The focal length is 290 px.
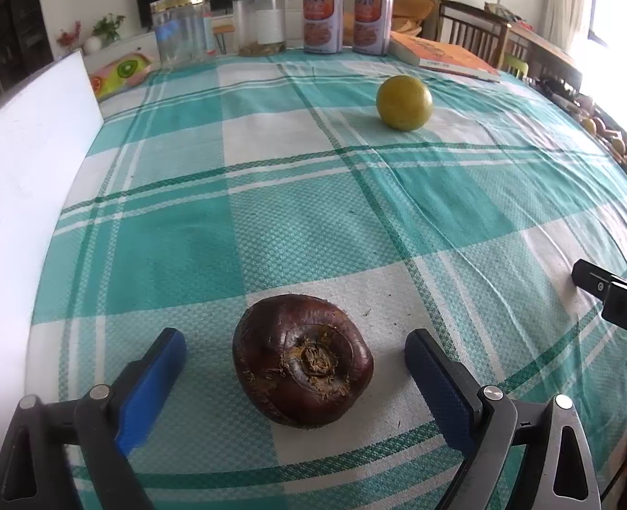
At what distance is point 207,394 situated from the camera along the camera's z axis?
0.321 feet

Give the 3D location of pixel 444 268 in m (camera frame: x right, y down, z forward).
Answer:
(0.068, 0.007, 0.138)

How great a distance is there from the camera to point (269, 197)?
0.536 ft

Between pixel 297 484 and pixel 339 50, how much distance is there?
20.12 inches

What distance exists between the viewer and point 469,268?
0.456ft

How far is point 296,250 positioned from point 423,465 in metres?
0.114

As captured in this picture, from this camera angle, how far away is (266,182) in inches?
6.77

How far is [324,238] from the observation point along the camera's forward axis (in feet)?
0.482

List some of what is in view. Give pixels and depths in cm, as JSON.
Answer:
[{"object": "dark purple-brown fruit", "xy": [303, 360], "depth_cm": 8.3}, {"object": "table", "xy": [295, 205], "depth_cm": 16.0}, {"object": "yellow-green fruit", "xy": [403, 102], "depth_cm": 19.7}]

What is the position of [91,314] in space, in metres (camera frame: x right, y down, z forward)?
(-0.112, 0.031, 0.111)

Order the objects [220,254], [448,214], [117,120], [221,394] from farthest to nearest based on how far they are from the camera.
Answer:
1. [117,120]
2. [448,214]
3. [220,254]
4. [221,394]

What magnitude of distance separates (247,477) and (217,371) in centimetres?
4.5

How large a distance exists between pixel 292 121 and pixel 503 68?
212.2 cm

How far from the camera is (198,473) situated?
78 mm

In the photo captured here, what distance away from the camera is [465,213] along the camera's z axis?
0.541 ft

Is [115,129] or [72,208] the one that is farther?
[115,129]

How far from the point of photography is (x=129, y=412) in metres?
0.059

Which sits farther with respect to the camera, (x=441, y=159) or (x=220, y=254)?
(x=441, y=159)
